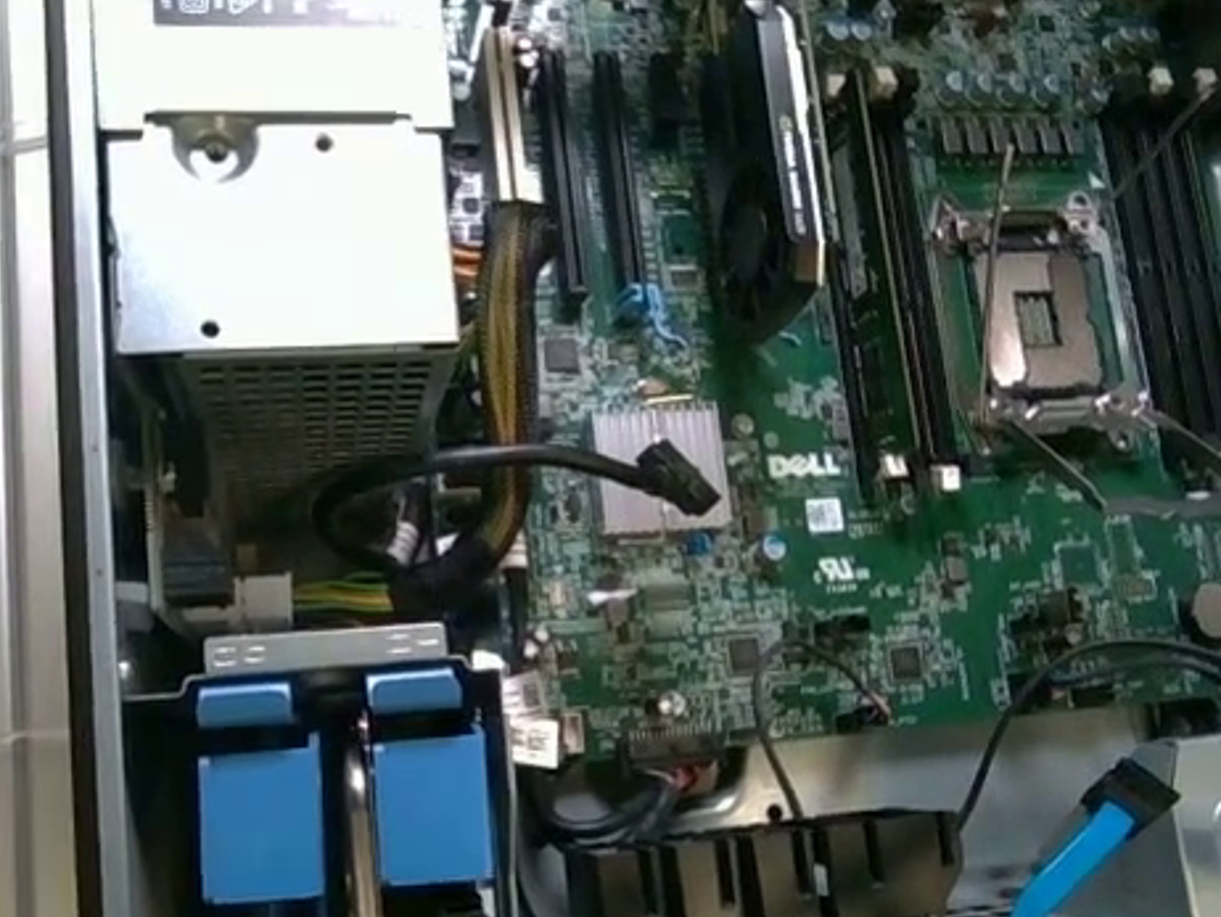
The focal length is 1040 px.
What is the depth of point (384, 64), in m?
0.199
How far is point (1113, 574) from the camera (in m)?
0.376
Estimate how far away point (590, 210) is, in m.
0.365
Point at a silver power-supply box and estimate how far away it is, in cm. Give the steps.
Position in the image: (273, 75)
Endpoints: (111, 233), (446, 217)
Span in the image = sqrt((446 - 111)^2 + (233 - 217)^2) = 335 px
Real span ≈ 6.2 cm
Distance from the camera = focal length * real span / span in the image = 1040 * 6.2 / 335 = 19.2 cm
